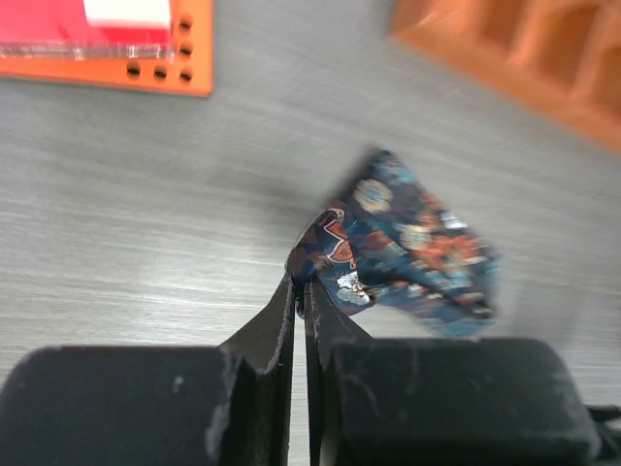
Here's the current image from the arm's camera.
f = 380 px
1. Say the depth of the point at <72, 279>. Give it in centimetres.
25.3
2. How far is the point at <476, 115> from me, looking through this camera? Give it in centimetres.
35.4
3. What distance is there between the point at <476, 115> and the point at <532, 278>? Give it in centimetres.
20.1
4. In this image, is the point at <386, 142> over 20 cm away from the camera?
yes
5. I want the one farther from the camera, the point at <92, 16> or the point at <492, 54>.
point at <492, 54>
